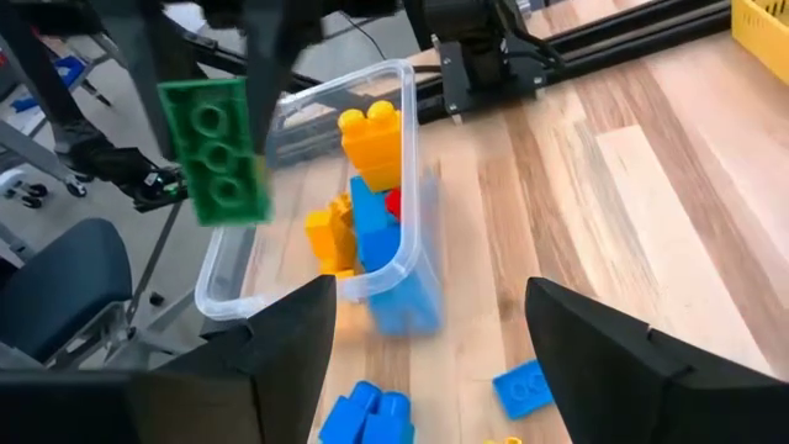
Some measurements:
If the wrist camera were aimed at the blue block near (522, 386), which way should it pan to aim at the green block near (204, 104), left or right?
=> left
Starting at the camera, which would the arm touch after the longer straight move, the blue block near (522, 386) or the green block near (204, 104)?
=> the blue block
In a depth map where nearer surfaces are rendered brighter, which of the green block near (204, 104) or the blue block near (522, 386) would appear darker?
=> the blue block
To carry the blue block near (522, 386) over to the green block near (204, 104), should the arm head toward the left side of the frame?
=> yes
